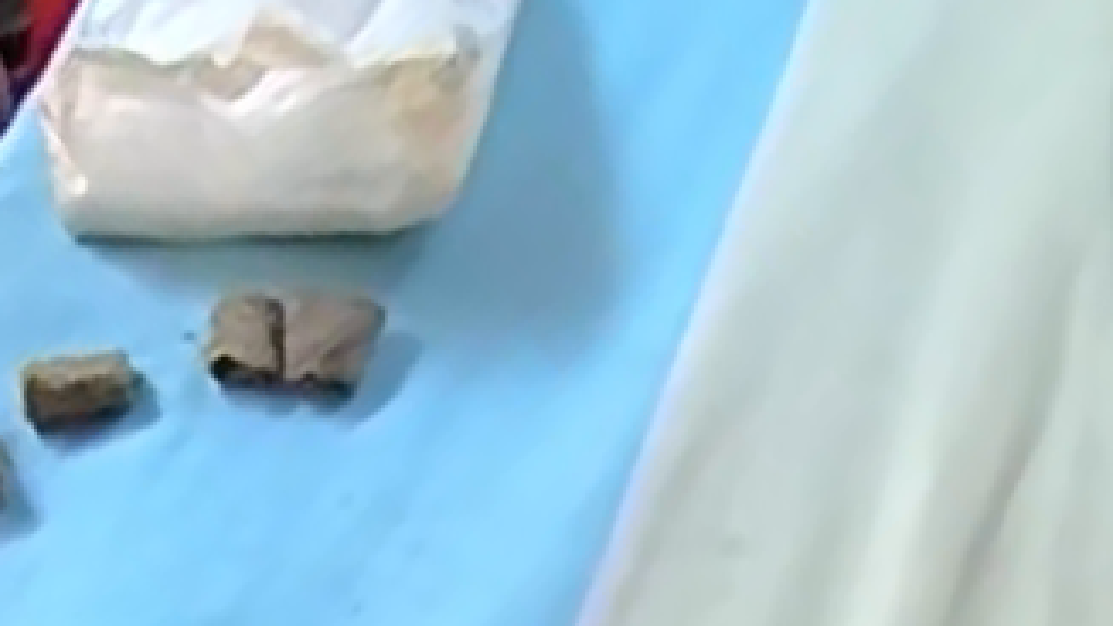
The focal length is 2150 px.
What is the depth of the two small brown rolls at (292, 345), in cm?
48.4
